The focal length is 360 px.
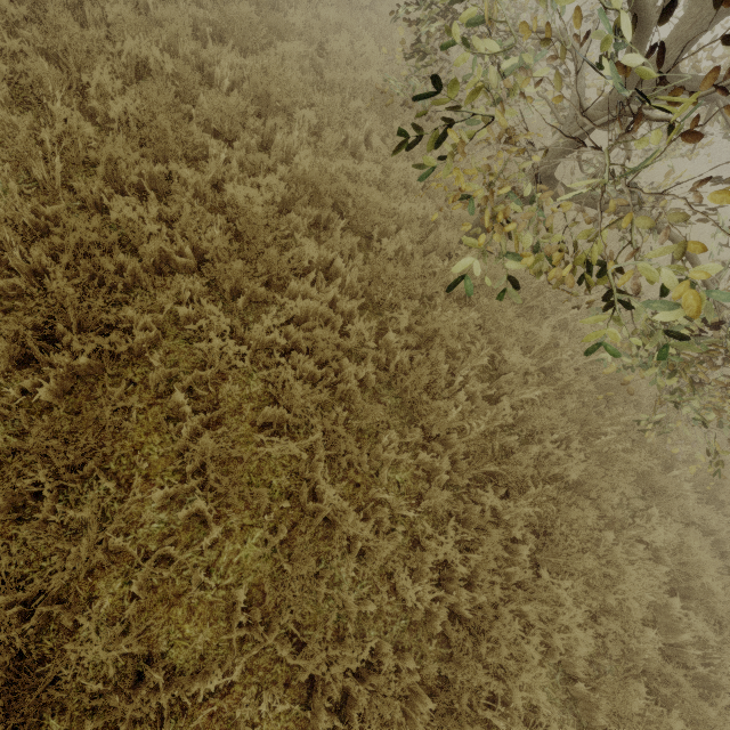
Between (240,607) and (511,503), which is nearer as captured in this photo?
(240,607)

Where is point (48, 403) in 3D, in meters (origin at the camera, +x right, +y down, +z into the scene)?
(-2.77, 0.33, 3.20)

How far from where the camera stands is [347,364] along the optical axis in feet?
14.0

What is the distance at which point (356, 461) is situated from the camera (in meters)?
4.06

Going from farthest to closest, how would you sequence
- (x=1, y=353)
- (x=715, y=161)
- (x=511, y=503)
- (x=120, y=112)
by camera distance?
(x=715, y=161)
(x=120, y=112)
(x=511, y=503)
(x=1, y=353)

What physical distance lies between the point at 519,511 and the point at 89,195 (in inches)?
229

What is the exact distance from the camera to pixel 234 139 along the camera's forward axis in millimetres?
5617

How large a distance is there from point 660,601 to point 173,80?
9.68m

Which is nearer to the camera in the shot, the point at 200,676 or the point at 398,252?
the point at 200,676

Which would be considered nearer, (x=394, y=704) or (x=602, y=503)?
(x=394, y=704)

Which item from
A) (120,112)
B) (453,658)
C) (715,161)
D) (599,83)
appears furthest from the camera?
(715,161)

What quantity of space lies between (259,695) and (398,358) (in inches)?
135

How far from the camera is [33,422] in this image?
310cm

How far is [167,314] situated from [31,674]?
3.07 meters

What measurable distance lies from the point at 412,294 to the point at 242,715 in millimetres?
4975

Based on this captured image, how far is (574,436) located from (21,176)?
7.58 m

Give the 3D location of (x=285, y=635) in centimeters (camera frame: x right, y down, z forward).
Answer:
(-69, 235, 317)

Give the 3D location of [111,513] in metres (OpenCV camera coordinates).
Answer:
(-2.14, 1.26, 3.08)

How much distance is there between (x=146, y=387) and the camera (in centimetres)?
362

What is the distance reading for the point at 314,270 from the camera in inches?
185

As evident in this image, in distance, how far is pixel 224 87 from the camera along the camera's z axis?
571cm

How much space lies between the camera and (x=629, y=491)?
5.07 meters

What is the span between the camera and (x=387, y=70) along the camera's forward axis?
808cm
